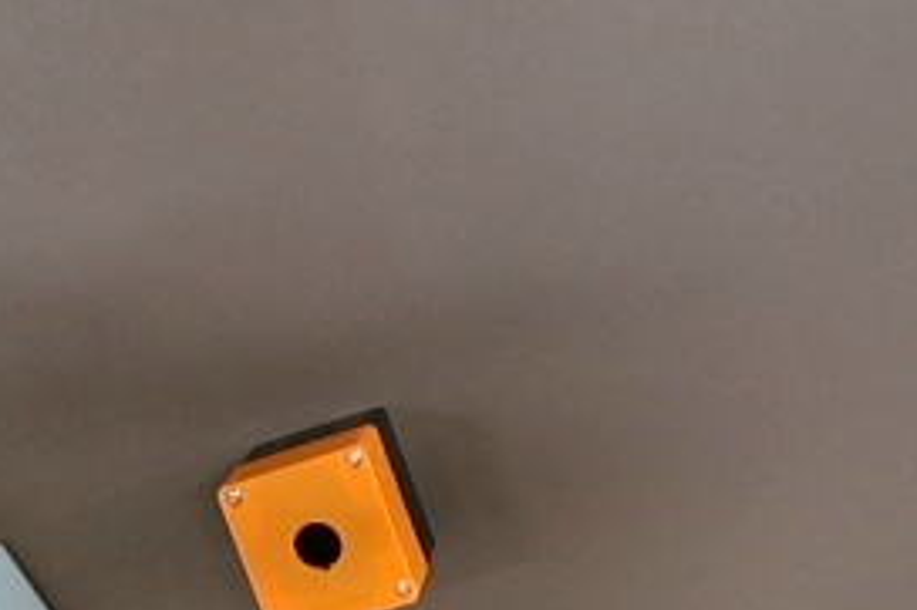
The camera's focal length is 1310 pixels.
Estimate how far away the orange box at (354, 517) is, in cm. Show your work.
True size ≈ 8.5 cm
Opposite edges: (242, 559), (416, 495)
Apparent size = √((416 - 242)² + (559 - 495)²) = 185 px
Distance from the camera = focal length × true size / apparent size = 1310 × 8.5 / 185 = 60.2 cm
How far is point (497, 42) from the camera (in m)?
0.616
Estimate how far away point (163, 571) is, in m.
0.666
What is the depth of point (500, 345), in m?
0.638
